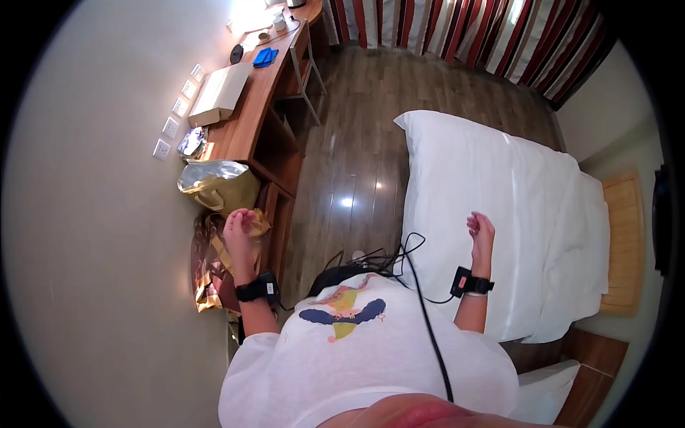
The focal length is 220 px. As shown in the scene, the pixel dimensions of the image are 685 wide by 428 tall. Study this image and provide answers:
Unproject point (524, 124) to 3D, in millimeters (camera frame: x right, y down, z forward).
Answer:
(1826, -949, 1367)

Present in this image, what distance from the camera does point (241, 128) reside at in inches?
33.93

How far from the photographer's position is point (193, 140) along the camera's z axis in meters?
0.833

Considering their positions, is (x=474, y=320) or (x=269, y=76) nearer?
(x=474, y=320)

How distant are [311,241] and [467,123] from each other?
126.3 centimetres

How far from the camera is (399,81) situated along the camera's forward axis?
153.0 cm

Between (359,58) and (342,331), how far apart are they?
212.3cm

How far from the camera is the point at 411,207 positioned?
102.1 cm

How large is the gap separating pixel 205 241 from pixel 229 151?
0.524 metres

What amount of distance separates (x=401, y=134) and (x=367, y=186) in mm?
489

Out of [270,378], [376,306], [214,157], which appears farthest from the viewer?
[214,157]

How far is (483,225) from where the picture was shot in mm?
447

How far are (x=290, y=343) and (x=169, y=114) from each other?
1.053 m

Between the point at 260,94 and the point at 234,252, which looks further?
the point at 260,94

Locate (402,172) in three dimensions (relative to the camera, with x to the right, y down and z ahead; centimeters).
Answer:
(47.2, -35.2, 148.5)

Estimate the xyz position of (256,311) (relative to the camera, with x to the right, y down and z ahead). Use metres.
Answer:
(-0.162, 0.181, 0.396)

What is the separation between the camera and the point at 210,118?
0.816m

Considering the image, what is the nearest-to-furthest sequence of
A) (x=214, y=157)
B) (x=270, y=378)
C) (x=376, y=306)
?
(x=270, y=378), (x=376, y=306), (x=214, y=157)

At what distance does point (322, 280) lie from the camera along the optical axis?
0.546 m

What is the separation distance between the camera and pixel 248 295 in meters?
0.395

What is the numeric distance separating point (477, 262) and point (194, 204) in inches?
50.24

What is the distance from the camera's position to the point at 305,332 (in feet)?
0.865
